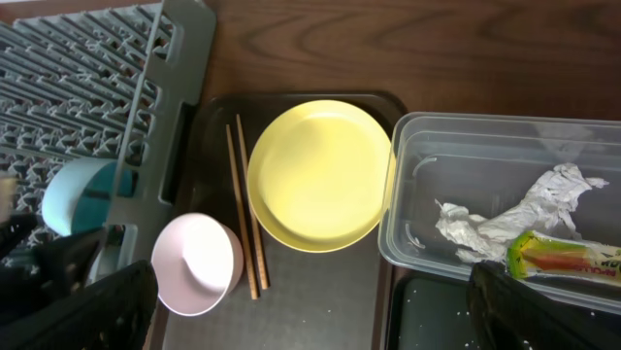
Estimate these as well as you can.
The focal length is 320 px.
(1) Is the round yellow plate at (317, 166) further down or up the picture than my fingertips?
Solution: Up
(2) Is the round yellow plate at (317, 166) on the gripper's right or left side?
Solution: Right
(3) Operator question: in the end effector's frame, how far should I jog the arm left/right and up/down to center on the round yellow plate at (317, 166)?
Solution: Right by 1.1 centimeters, down by 8.7 centimeters
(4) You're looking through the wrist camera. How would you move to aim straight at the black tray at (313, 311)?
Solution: Right by 0.6 centimeters, down by 22.7 centimeters
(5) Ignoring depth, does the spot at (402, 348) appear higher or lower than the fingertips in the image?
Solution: Lower
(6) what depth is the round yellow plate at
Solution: 40.0 centimeters
